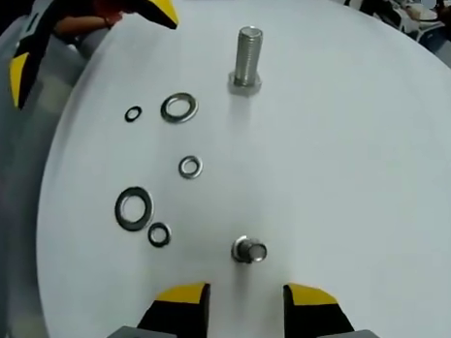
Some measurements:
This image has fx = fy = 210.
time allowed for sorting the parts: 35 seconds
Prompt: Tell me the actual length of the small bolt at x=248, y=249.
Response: 0.025 metres

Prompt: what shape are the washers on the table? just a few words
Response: flat round rings

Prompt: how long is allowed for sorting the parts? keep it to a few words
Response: 35 seconds

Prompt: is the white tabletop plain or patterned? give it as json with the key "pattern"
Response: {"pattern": "plain"}

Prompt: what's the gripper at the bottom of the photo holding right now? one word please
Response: nothing

